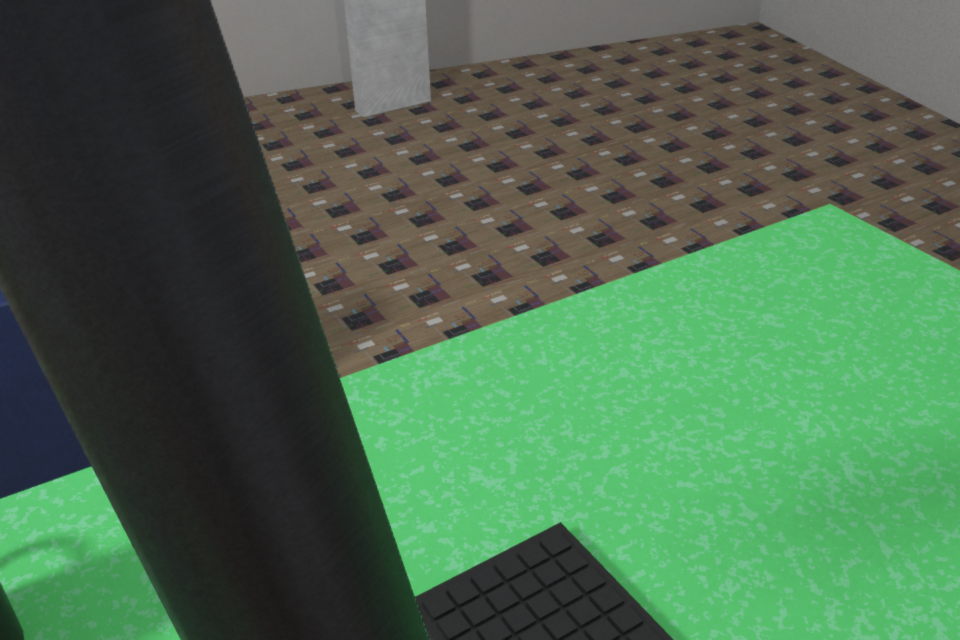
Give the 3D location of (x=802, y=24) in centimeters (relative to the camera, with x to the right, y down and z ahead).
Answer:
(125.7, -115.1, 368.2)

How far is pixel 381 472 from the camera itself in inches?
29.46

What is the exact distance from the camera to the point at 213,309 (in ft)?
0.59

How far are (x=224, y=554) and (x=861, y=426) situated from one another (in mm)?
687

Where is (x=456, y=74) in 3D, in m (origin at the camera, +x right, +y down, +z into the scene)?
(-0.088, -0.915, 3.522)

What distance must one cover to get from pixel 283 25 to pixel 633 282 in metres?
2.67

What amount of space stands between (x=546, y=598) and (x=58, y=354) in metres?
0.49

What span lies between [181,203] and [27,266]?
3.0 centimetres

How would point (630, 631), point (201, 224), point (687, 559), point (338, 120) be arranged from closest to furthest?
point (201, 224) → point (630, 631) → point (687, 559) → point (338, 120)

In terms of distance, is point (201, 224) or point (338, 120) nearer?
point (201, 224)

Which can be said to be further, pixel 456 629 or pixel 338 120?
pixel 338 120

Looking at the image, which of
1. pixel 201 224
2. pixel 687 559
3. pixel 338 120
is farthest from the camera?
pixel 338 120

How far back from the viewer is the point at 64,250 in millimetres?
168

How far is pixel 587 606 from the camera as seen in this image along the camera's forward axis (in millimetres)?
617

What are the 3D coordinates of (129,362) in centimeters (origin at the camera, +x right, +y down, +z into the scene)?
(-6.6, 0.8, 17.8)

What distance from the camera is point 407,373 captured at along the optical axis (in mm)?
852

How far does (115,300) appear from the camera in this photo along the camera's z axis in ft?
0.57

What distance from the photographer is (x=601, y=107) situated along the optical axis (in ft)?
10.60

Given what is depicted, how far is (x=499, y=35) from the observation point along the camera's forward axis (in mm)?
3590

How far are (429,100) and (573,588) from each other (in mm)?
2841

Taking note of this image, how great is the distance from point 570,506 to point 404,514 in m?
0.12

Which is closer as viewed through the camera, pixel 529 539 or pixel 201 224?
pixel 201 224

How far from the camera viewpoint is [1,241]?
0.559ft
